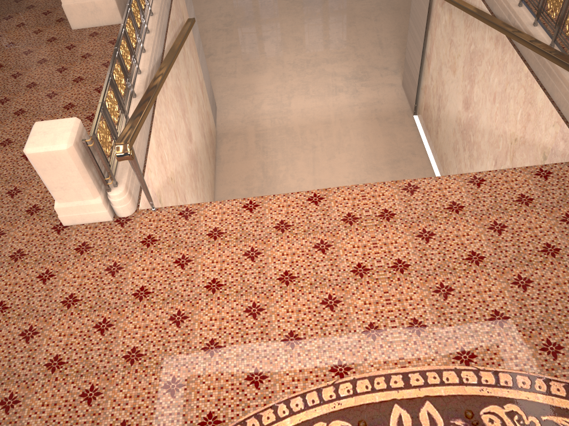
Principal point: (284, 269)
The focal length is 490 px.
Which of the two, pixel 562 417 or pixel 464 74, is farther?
pixel 464 74

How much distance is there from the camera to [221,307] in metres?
3.66

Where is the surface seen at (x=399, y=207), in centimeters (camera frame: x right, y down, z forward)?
(97, -52, 411)

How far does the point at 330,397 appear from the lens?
3168 mm

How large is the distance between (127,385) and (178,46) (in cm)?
444

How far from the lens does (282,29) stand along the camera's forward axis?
39.7 ft

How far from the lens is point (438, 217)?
4.00 m

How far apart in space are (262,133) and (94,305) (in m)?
6.69

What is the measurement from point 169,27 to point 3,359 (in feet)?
16.0

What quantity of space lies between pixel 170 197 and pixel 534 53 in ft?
13.6

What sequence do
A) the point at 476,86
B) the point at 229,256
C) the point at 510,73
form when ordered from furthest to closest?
1. the point at 476,86
2. the point at 510,73
3. the point at 229,256

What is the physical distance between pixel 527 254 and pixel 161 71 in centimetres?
400

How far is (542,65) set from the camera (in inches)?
194

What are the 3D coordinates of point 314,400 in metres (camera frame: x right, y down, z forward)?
(0.19, 0.85, 3.16)

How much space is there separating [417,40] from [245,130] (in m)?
3.58

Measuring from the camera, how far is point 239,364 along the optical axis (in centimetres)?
336

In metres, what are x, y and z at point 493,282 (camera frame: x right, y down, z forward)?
(1.52, 0.10, 3.58)

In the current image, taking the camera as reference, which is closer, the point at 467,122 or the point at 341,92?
the point at 467,122

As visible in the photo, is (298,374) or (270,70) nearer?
(298,374)

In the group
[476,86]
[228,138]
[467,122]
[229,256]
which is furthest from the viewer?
[228,138]

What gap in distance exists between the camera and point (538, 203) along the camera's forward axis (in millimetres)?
3998

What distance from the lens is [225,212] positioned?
426cm

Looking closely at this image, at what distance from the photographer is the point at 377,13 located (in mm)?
12154
